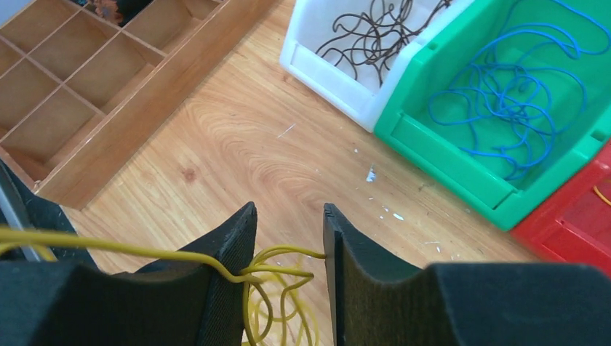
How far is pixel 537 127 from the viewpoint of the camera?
0.261 m

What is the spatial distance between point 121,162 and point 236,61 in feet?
0.545

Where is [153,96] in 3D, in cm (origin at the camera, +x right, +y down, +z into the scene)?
(-15.3, -7.8, 31.3)

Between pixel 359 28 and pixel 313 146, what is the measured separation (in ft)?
0.467

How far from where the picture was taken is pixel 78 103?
0.339 m

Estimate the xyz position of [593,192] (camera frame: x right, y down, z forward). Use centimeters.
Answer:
(21.6, 1.5, 23.5)

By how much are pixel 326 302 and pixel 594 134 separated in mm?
201

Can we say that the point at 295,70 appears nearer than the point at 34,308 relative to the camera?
No

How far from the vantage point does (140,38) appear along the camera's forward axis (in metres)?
0.358

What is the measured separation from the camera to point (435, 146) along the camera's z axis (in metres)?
0.228

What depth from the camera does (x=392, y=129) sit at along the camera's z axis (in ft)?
0.801

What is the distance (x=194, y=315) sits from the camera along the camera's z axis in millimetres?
63

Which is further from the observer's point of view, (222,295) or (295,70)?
(295,70)

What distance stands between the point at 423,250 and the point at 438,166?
0.066 metres

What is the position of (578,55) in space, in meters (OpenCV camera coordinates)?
(0.227, -0.098, 0.259)

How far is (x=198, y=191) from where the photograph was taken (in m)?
0.296

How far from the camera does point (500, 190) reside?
0.208 meters

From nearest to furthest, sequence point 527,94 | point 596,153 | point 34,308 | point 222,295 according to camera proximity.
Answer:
point 34,308 → point 222,295 → point 596,153 → point 527,94

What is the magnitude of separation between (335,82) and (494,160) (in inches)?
5.81

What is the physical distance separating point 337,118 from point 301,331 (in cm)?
18.9

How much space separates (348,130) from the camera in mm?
296

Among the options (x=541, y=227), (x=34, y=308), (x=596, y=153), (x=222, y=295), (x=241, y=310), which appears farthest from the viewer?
(x=541, y=227)

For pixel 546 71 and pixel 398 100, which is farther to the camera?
pixel 546 71
